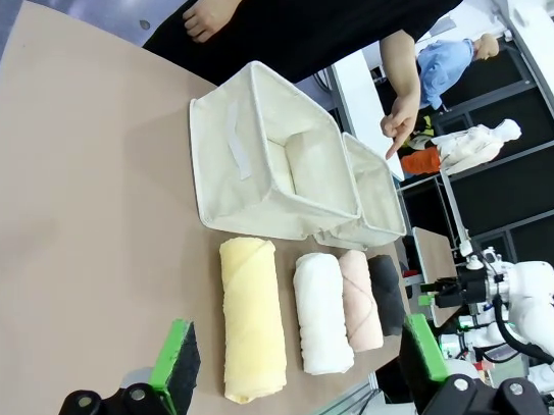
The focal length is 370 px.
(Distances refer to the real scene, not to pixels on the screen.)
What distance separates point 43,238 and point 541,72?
4532 millimetres

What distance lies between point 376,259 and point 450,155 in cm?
235.4

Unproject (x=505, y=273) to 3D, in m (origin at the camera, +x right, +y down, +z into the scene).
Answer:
(0.529, 0.150, 0.735)

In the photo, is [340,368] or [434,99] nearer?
[340,368]

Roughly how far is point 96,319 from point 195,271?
161 mm

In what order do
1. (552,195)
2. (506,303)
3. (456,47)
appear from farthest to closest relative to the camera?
(552,195)
(456,47)
(506,303)

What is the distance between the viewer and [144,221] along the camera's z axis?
43.6 cm

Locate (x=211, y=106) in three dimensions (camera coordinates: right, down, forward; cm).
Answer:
(-10.4, -16.0, 56.8)

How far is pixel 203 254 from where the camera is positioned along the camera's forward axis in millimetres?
499

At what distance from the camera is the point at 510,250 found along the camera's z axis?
352.3 centimetres

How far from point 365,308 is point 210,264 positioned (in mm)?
373

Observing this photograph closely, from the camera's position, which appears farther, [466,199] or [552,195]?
[466,199]

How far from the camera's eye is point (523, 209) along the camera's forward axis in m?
3.456

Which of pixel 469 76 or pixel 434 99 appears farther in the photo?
pixel 469 76

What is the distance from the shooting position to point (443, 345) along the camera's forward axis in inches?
74.54

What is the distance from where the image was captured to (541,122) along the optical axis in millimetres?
3335

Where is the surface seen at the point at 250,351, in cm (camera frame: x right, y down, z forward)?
(-3.4, 17.5, 42.8)

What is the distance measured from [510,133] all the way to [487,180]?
51.16 inches

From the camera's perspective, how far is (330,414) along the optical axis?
849 millimetres

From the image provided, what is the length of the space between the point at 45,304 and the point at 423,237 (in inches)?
85.85

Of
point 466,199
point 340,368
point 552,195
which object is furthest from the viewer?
point 466,199

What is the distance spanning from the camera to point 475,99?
12.588 ft

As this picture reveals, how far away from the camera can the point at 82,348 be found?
0.312 metres
